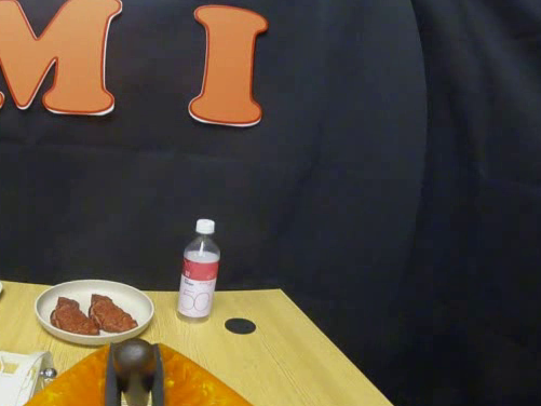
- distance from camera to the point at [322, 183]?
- Roughly 0.788 meters from the viewpoint.
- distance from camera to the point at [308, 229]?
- Roughly 0.798 meters from the viewpoint.
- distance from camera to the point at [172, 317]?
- Roughly 0.525 meters from the viewpoint.
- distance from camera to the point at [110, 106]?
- Roughly 0.596 meters from the viewpoint.
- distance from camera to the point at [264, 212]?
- Roughly 0.753 meters from the viewpoint.
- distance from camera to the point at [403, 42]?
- Roughly 0.827 meters from the viewpoint.
